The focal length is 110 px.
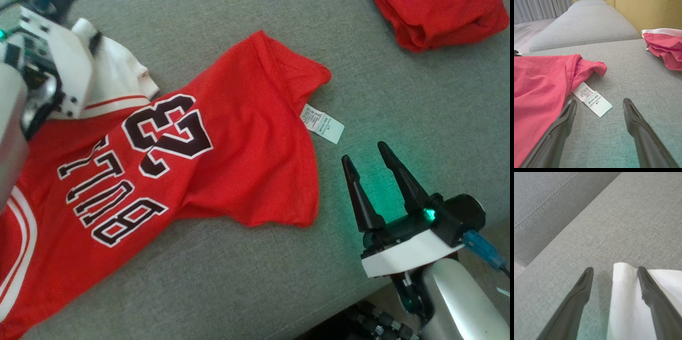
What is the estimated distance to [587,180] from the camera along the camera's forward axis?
274mm

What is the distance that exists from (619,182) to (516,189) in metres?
0.226

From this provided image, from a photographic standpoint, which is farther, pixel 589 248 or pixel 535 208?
pixel 535 208

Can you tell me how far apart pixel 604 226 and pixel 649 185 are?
79mm

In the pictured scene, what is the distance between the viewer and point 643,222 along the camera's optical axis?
12.1 cm

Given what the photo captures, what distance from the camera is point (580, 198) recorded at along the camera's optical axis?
283 millimetres

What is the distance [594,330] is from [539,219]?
248mm

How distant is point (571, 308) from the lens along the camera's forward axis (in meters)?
0.068

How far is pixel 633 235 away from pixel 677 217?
0.159 feet

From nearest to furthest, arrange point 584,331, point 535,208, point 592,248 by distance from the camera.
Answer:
point 584,331 < point 592,248 < point 535,208

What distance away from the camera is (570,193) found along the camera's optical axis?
268mm

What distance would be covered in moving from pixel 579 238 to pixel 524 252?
0.186 meters

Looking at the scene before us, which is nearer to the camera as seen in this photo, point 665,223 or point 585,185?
point 665,223

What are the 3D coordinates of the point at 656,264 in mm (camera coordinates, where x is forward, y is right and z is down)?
(99, 54, 8)

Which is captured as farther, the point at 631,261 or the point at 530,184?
the point at 530,184

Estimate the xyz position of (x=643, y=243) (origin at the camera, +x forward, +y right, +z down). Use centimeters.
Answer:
(11.2, 4.7, -1.3)

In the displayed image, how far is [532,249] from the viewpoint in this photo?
285 millimetres

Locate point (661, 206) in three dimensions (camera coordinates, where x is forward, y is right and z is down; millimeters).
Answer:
(121, 71, -56)

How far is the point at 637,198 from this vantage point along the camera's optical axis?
0.456 ft

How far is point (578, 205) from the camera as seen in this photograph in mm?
287

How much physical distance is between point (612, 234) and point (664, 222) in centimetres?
5.8

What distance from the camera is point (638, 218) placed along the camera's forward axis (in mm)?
127

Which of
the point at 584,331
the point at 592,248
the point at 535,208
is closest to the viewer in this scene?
the point at 584,331
